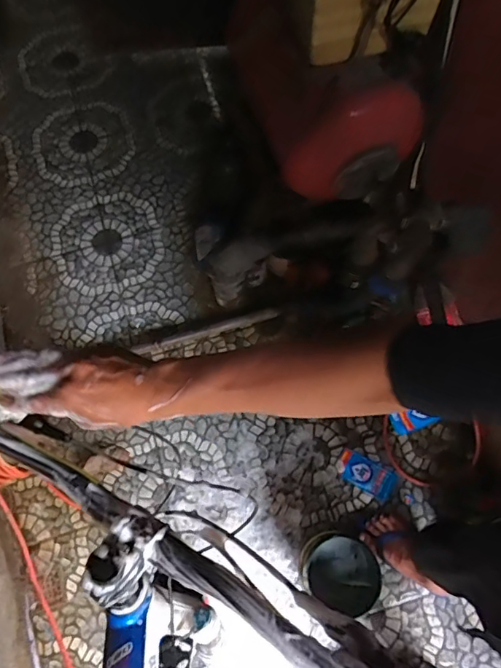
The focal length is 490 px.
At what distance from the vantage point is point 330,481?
1286 mm

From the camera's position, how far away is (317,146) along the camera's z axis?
42.22 inches

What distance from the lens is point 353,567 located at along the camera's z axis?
3.919 ft

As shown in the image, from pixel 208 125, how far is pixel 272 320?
72.2 centimetres

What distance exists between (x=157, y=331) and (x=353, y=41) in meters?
0.89

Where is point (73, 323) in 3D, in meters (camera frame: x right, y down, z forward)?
(-0.523, -0.032, 1.453)

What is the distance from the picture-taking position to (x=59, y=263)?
150.5cm

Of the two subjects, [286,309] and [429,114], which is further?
[286,309]

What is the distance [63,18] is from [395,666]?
218.6 centimetres

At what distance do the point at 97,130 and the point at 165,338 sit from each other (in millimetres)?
798

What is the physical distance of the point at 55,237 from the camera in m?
1.53

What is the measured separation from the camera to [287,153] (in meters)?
1.11

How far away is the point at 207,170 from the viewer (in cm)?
152.6

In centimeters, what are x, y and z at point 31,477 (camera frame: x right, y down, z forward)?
(-57.3, 37.6, 129.1)

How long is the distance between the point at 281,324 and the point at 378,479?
1.654ft

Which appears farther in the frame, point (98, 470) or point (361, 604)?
point (98, 470)

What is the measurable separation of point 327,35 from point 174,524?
3.763ft

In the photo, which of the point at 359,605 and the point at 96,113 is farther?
the point at 96,113

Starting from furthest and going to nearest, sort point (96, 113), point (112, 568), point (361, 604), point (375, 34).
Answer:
point (96, 113), point (361, 604), point (375, 34), point (112, 568)

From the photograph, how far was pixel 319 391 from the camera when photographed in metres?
0.44

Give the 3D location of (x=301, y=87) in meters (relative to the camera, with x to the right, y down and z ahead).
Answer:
(0.098, -0.476, 0.946)

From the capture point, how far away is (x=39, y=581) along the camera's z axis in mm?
1214

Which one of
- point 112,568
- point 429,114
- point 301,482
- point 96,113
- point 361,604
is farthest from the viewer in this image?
point 96,113
